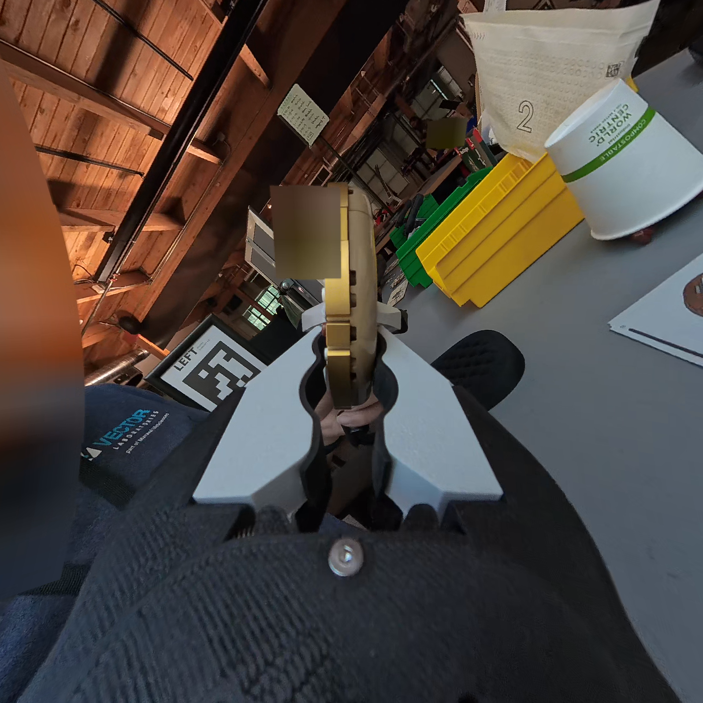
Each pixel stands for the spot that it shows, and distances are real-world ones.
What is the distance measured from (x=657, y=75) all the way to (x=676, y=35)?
132.93 inches

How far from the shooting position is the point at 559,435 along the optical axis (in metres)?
0.22

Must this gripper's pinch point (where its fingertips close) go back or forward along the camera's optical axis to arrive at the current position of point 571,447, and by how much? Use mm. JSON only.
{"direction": "forward", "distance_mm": 52}

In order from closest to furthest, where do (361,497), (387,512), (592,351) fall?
(592,351) < (387,512) < (361,497)

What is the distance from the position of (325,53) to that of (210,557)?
572.4cm

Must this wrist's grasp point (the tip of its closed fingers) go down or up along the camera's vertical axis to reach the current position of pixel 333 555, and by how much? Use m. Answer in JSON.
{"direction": "down", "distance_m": 0.049}

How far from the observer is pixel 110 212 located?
3763 millimetres

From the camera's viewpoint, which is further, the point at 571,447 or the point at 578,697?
the point at 571,447

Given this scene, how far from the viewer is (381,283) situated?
4.636 ft

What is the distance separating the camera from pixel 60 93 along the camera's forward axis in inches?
84.85

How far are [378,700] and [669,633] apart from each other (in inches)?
6.80

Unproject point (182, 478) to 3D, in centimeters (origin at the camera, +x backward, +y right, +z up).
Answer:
(-6.7, -3.8, -2.9)

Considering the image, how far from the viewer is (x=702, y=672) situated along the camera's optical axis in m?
0.11

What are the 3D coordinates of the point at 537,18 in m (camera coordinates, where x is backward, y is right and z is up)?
(-0.340, 0.214, 0.384)

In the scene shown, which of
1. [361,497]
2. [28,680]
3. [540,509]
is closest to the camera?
[540,509]

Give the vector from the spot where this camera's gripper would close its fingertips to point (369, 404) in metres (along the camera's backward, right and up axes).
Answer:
(-0.113, 0.018, -0.061)

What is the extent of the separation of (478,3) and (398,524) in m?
5.95

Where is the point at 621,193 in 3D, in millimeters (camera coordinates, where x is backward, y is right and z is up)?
(-262, 240, 141)

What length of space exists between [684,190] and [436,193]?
1.73 m

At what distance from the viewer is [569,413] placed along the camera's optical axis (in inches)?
8.79

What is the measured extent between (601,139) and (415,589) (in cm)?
35.5

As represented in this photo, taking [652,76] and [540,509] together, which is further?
[652,76]

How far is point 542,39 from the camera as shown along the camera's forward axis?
13.70 inches

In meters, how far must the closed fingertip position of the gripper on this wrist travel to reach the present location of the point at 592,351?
0.22

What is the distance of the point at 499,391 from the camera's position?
0.28 m

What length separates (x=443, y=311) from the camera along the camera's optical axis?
555 mm
